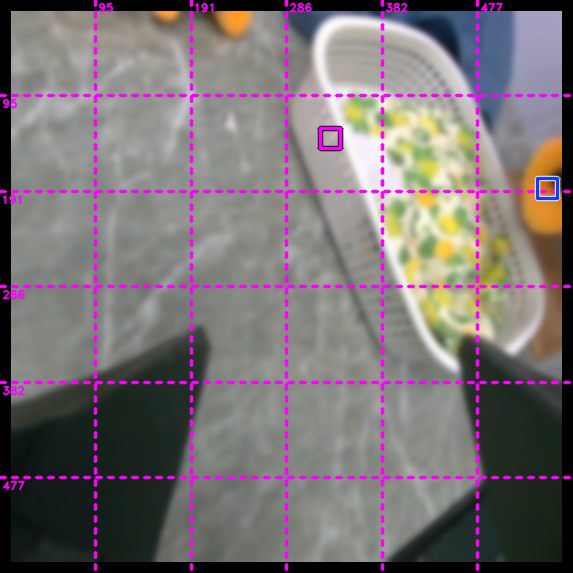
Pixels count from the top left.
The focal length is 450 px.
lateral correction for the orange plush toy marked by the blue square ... right
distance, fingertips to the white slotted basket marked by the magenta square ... 28.3cm
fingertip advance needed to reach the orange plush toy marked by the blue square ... 29.9cm
